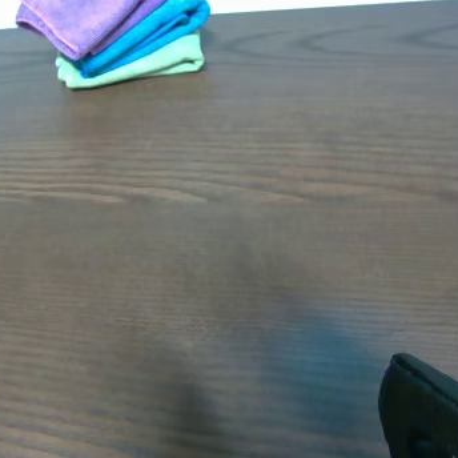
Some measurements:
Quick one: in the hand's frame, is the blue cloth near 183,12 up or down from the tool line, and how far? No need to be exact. Move 0.07 metres up.
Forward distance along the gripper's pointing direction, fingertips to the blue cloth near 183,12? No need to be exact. 0.42 metres or so.
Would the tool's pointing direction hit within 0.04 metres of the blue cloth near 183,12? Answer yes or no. No
